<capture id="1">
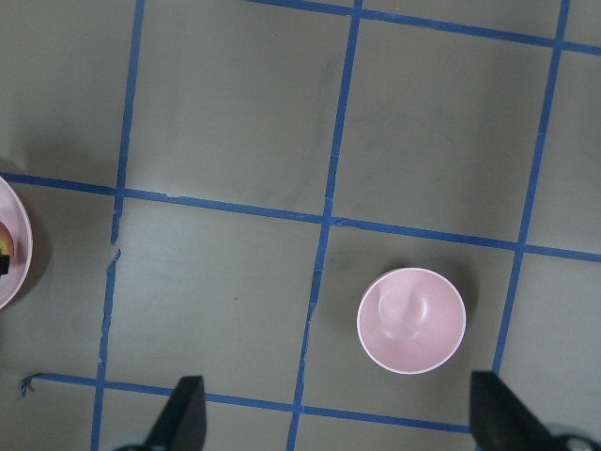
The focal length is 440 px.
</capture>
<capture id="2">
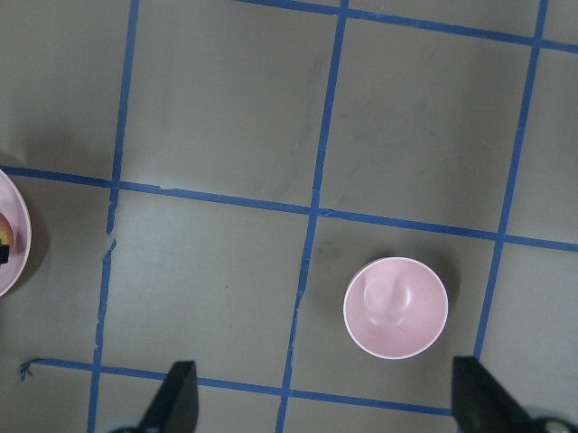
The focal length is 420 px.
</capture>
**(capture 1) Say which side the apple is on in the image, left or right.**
left

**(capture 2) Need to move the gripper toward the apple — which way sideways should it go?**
left

